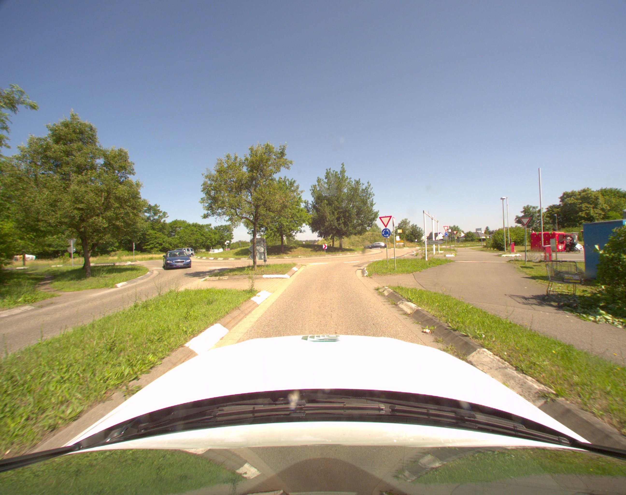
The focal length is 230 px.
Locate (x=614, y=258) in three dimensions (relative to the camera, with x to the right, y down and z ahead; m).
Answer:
(7.19, 0.30, 5.66)

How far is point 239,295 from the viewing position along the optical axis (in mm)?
6281

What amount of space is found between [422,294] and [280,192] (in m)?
8.53

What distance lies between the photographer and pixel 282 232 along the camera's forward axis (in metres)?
27.9

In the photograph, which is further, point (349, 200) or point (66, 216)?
point (349, 200)

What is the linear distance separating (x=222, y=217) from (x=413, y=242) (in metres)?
69.8

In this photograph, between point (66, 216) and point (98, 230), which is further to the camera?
point (98, 230)

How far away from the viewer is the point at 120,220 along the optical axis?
1360 cm

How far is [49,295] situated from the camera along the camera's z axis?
8.91 m

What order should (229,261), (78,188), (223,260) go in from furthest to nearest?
(223,260)
(229,261)
(78,188)

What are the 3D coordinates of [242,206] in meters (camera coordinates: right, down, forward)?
(-3.44, -1.77, 10.72)

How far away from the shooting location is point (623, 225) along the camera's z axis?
577 centimetres

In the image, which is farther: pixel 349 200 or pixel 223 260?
pixel 349 200

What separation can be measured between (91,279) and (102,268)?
22.2ft

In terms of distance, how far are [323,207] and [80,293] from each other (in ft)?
73.9

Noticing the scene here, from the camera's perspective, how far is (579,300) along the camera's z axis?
19.7 feet

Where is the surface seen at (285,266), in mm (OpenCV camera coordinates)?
(-2031, 1268, 14891)

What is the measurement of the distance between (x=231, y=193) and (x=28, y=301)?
7.96m

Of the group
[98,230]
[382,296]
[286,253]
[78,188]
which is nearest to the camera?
[382,296]

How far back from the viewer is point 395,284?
870 centimetres

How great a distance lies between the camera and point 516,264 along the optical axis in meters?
14.5

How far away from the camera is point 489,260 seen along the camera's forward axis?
17482 mm

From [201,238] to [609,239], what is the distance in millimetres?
58090
